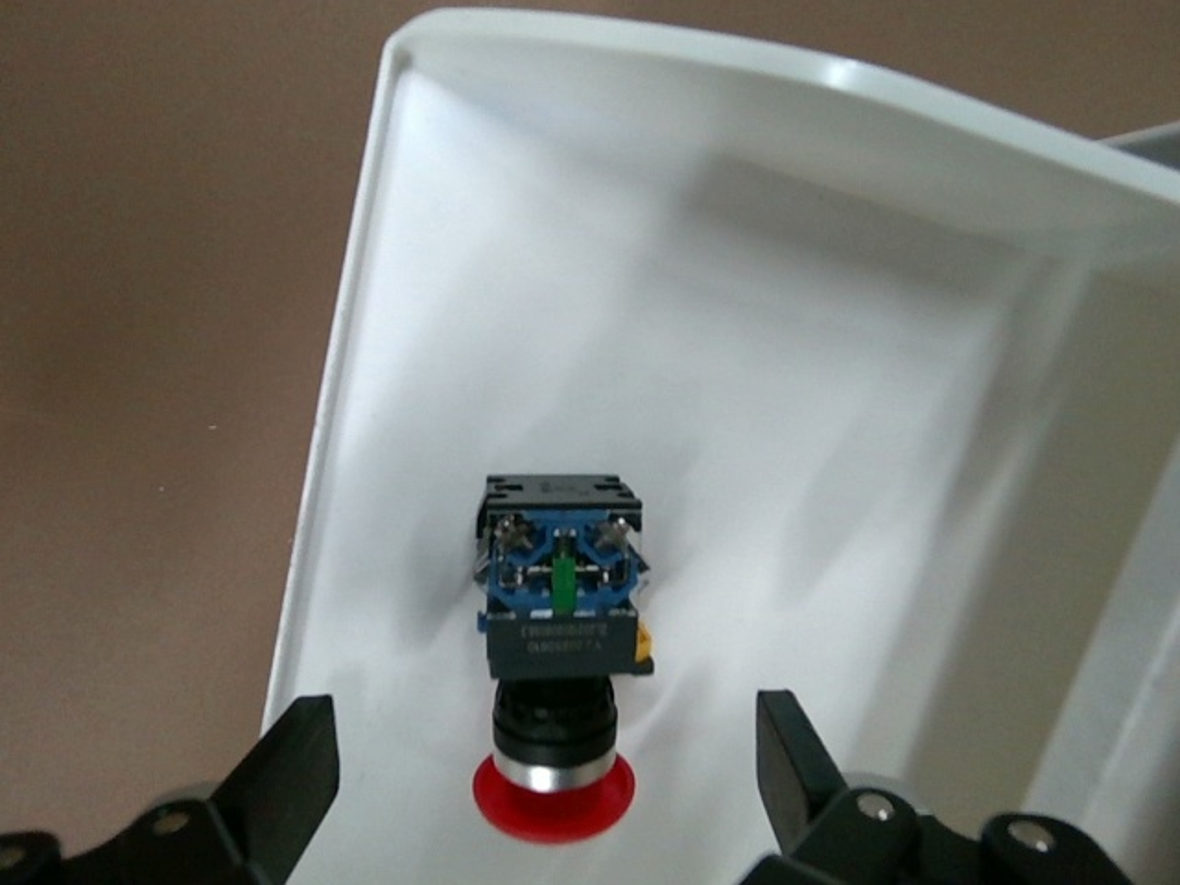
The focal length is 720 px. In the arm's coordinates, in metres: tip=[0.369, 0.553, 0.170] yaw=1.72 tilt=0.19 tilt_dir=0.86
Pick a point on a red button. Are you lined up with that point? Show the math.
Red button: pixel (554, 738)
Spot straight below the gripper: (547, 705)
Offset right in the picture ≈ 0.001 m
Offset up in the picture ≈ -0.007 m
Picture right, in the arm's axes = (cos(yaw), sin(yaw)) = (cos(1.72), sin(1.72)) = (-0.149, 0.989)
Picture up, in the arm's axes = (-sin(yaw), cos(yaw)) = (-0.989, -0.149)
Move = offset right × picture right + offset up × picture up = 0.001 × (-0.149, 0.989) + (-0.007) × (-0.989, -0.149) = (0.007, 0.002) m
New position = tip + move = (0.369, 0.553) + (0.007, 0.002) = (0.376, 0.555) m
Distance to move = √(0.007² + 0.002²) = 0.007 m
Lined up (within 0.02 m)? 0.007 < 0.02, so yes
